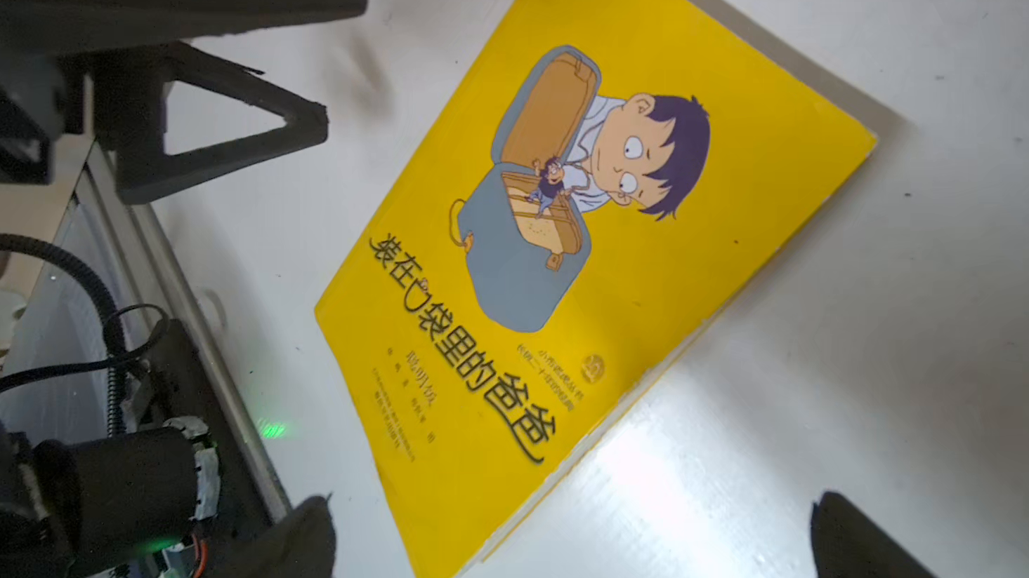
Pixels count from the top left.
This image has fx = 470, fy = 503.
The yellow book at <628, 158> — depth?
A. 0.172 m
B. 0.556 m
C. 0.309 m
A.
